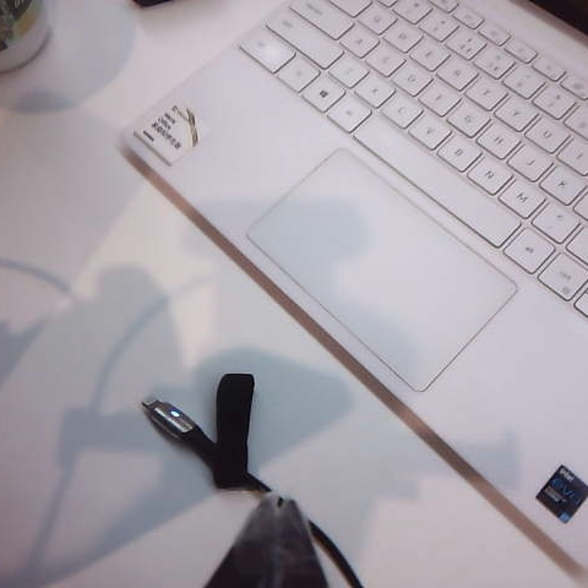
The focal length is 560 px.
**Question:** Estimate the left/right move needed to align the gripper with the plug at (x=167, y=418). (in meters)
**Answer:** 0.062 to the left

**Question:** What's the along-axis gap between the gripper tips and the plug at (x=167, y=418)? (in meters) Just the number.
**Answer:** 0.113

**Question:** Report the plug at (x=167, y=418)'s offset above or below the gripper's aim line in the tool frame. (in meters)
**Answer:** 0.090 down

